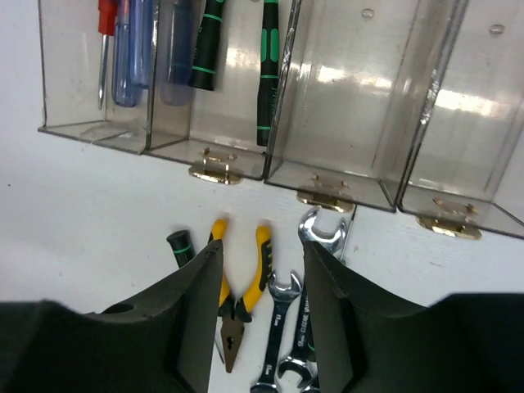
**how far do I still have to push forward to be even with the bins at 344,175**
90 mm

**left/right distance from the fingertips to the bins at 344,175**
right by 61 mm

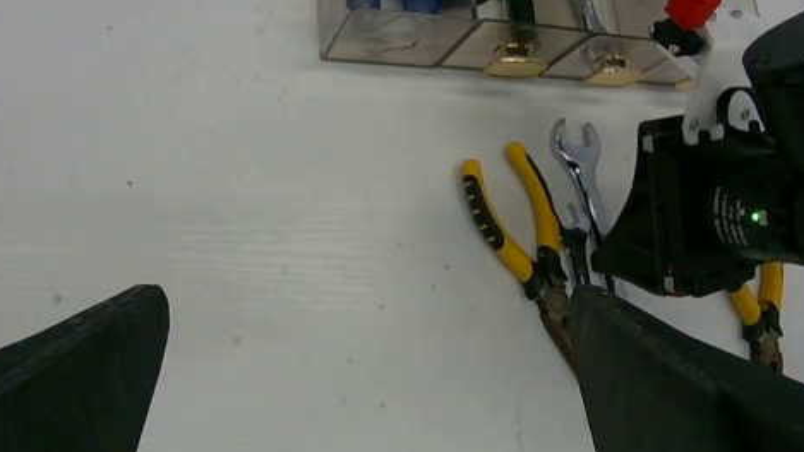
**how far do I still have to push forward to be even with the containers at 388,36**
249 mm

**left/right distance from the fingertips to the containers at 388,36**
right by 4 mm

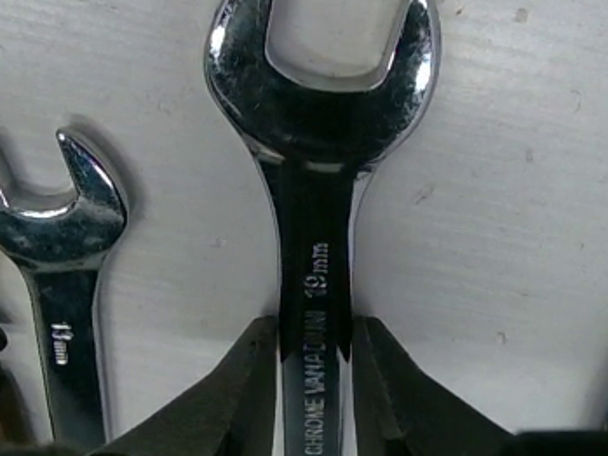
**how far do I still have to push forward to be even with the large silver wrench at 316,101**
10 mm

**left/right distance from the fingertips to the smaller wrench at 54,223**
left by 48 mm

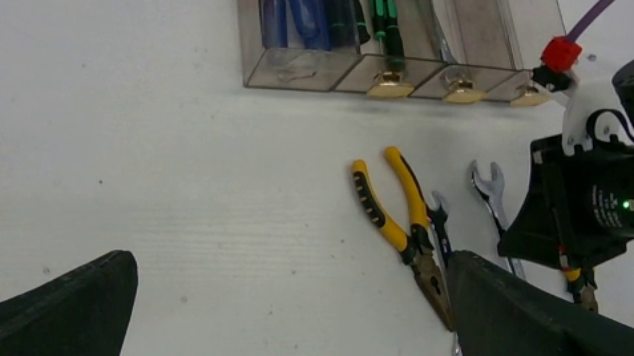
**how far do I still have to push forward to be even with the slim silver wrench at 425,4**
371 mm

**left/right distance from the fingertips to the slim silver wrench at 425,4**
right by 115 mm

